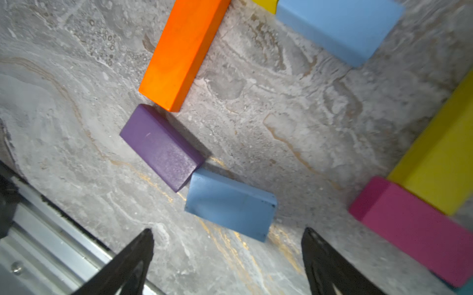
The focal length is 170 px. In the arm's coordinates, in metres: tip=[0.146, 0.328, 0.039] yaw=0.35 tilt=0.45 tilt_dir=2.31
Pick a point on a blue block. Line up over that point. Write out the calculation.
Blue block: at (230, 204)
Where the gripper would land: (235, 222)
Offset right in the image ~ -0.003 m
Offset up in the image ~ 0.012 m
Image right, in the arm's axes = (cos(yaw), sin(yaw)) = (cos(0.35), sin(0.35)) = (0.939, 0.343)
Image up, in the arm's axes = (-sin(yaw), cos(yaw)) = (-0.343, 0.939)
Move = offset right * image right + offset up * image up = -0.003 * (0.939, 0.343) + 0.012 * (-0.343, 0.939) = (-0.007, 0.010) m
New position = tip + move = (0.146, 0.328) + (-0.007, 0.010) = (0.139, 0.338) m
Length of the move = sqrt((-0.007)**2 + 0.010**2) = 0.012 m
Lined up to begin with (within 0.02 m)? 0.012 < 0.02, so yes
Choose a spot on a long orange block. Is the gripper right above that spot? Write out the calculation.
Long orange block: at (182, 53)
Where the gripper would land: (235, 222)
Offset right in the image ~ -0.036 m
Offset up in the image ~ 0.107 m
Image right, in the arm's axes = (cos(yaw), sin(yaw)) = (cos(0.35), sin(0.35)) = (0.939, 0.343)
Image up, in the arm's axes = (-sin(yaw), cos(yaw)) = (-0.343, 0.939)
Move = offset right * image right + offset up * image up = -0.036 * (0.939, 0.343) + 0.107 * (-0.343, 0.939) = (-0.071, 0.088) m
New position = tip + move = (0.146, 0.328) + (-0.071, 0.088) = (0.075, 0.416) m
Length of the move = sqrt((-0.071)**2 + 0.088**2) = 0.113 m
Lined up (within 0.02 m)? 0.113 >= 0.02, so no
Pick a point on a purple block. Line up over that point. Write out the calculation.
Purple block: at (161, 147)
Where the gripper would land: (235, 222)
Offset right in the image ~ -0.054 m
Offset up in the image ~ 0.048 m
Image right, in the arm's axes = (cos(yaw), sin(yaw)) = (cos(0.35), sin(0.35)) = (0.939, 0.343)
Image up, in the arm's axes = (-sin(yaw), cos(yaw)) = (-0.343, 0.939)
Move = offset right * image right + offset up * image up = -0.054 * (0.939, 0.343) + 0.048 * (-0.343, 0.939) = (-0.067, 0.027) m
New position = tip + move = (0.146, 0.328) + (-0.067, 0.027) = (0.079, 0.355) m
Length of the move = sqrt((-0.067)**2 + 0.027**2) = 0.072 m
Lined up to begin with (within 0.02 m)? 0.072 >= 0.02, so no
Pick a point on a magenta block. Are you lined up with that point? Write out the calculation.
Magenta block: at (415, 230)
Where the gripper would land: (235, 222)
Offset right in the image ~ 0.103 m
Offset up in the image ~ 0.006 m (as if seen from straight overhead; perspective puts the point's pixel below the landing spot)
Image right, in the arm's axes = (cos(yaw), sin(yaw)) = (cos(0.35), sin(0.35)) = (0.939, 0.343)
Image up, in the arm's axes = (-sin(yaw), cos(yaw)) = (-0.343, 0.939)
Move = offset right * image right + offset up * image up = 0.103 * (0.939, 0.343) + 0.006 * (-0.343, 0.939) = (0.095, 0.041) m
New position = tip + move = (0.146, 0.328) + (0.095, 0.041) = (0.241, 0.369) m
Length of the move = sqrt(0.095**2 + 0.041**2) = 0.103 m
Lined up (within 0.02 m)? 0.103 >= 0.02, so no
